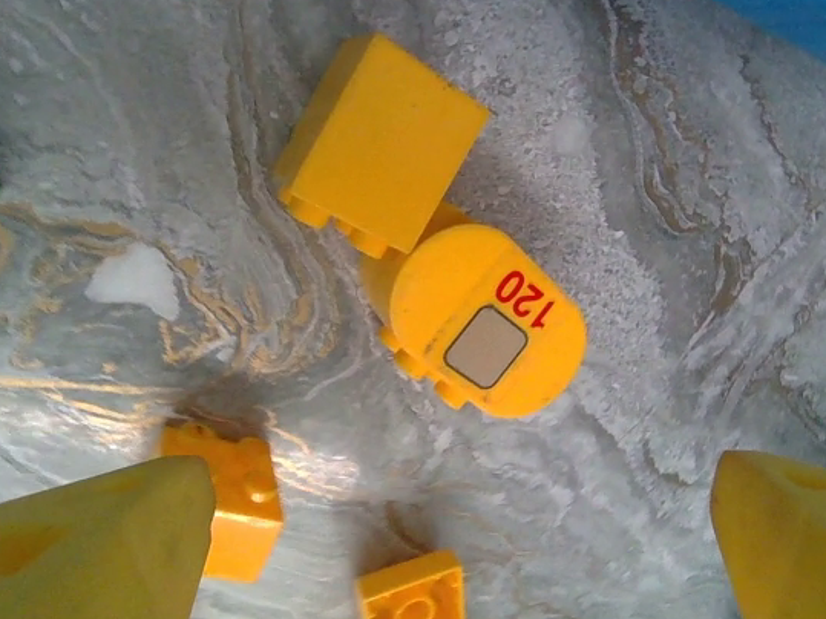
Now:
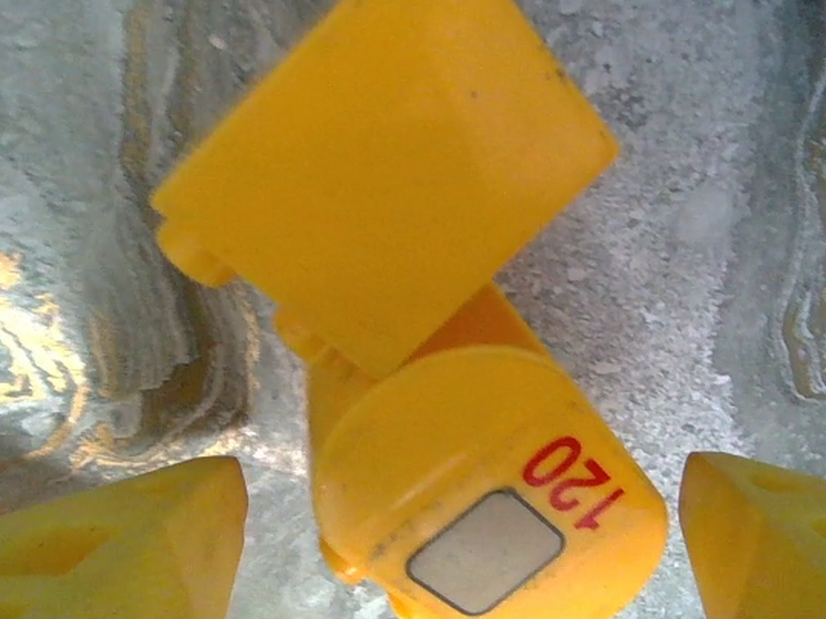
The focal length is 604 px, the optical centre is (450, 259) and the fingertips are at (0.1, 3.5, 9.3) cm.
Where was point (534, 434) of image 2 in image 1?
[496, 271]
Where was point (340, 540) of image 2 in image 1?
[407, 344]
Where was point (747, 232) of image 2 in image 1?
[599, 137]
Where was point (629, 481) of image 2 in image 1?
[554, 295]
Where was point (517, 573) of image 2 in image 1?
[505, 359]
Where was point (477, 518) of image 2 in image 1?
[476, 325]
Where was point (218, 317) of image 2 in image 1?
[308, 267]
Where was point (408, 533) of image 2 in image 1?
[442, 337]
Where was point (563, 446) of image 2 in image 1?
[514, 277]
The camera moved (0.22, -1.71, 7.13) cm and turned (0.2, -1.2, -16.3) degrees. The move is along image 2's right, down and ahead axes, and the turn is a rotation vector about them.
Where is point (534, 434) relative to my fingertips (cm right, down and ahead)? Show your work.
Same point in image 1: (496, 271)
Lens distortion: small
With the camera's turn undone = (496, 271) rotated by (-0.2, 1.2, 16.3) degrees = (503, 287)
Shift in y = 287 - 434 = -147 px
Pixels from centre = 287 - 259 = 28 px
Depth = (focal length * move down - pixels from centre * move ahead) / shift = (604 * (-1.71) - 28 * 7.13) / (-147) = (-1032.84 - 199.64) / (-147) = -1232.48 / (-147) = 8.4 cm
Right of the camera = (x - centre x) * depth / focal length = (534 - 450) * 8.4 / 604 = 1.2 cm
Down from the camera = (y - centre y) * depth / focal length = (434 - 259) * 8.4 / 604 = 2.4 cm
Offset = (right, down, depth) - fingertips = (1.2, 2.4, 8.4) - (0.1, 3.5, 9.3) = (1.1, -1.1, -0.9) cm
Would closing now pinch that exact spot? maybe
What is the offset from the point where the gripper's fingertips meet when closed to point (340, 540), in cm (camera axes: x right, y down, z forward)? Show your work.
Same point in image 1: (407, 344)
Lens distortion: small
With the camera's turn undone = (407, 344) rotated by (-0.2, 1.2, 16.3) degrees = (397, 332)
Shift in y = 332 - 540 = -208 px
Pixels from centre = 332 - 259 = 73 px
Depth = (focal length * move down - pixels from centre * move ahead) / shift = (604 * (-1.71) - 73 * 7.13) / (-208) = (-1032.84 - 520.49) / (-208) = -1553.33 / (-208) = 7.5 cm
Right of the camera = (x - centre x) * depth / focal length = (340 - 450) * 7.5 / 604 = -1.4 cm
Down from the camera = (y - centre y) * depth / focal length = (540 - 259) * 7.5 / 604 = 3.5 cm
Offset = (right, down, depth) - fingertips = (-1.4, 3.5, 7.5) - (0.1, 3.5, 9.3) = (-1.5, 0.0, -1.8) cm
Would closing now pinch that exact spot? yes
